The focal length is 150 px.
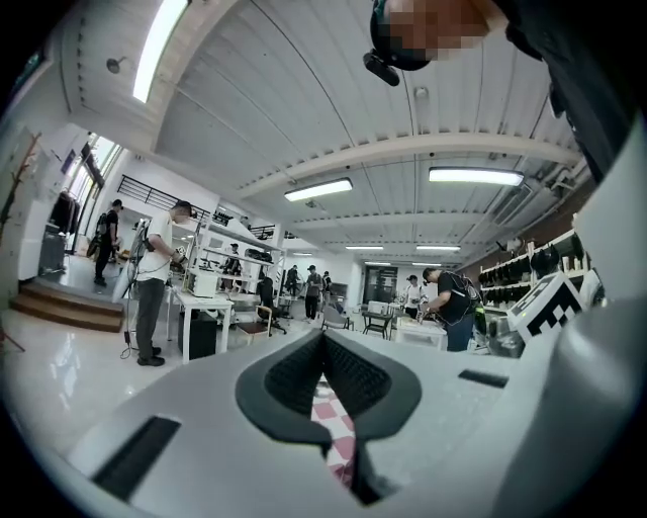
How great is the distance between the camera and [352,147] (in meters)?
1.741

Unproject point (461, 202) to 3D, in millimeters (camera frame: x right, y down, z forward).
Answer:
(2657, -1079, 2247)

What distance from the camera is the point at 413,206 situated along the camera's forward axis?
9.234 ft

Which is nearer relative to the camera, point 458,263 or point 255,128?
point 255,128

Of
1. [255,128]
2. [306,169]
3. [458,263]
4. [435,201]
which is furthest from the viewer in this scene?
[458,263]

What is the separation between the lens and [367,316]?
3.119m

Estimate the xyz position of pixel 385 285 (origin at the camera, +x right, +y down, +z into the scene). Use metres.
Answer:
(1.906, 0.830, 4.445)

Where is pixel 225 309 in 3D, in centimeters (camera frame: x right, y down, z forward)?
(-116.7, 60.4, 159.9)

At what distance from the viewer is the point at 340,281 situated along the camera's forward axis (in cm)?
446.5

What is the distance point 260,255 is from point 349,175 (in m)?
2.428

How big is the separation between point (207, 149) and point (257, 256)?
225.6 centimetres

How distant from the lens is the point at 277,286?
3.754 metres

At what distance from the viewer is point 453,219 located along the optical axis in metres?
2.687

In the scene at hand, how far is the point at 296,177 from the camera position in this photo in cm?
229.2

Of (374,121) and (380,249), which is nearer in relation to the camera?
(374,121)

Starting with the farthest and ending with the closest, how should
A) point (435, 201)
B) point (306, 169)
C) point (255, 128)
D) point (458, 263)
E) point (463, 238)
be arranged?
1. point (458, 263)
2. point (463, 238)
3. point (435, 201)
4. point (306, 169)
5. point (255, 128)

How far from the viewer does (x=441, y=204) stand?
2.511m

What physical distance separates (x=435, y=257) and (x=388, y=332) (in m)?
3.113

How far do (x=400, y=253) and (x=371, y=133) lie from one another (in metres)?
3.803

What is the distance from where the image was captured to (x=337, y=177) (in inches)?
95.68

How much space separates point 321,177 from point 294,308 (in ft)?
11.667

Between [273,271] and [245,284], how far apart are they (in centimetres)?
77.2

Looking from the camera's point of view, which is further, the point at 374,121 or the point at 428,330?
the point at 428,330
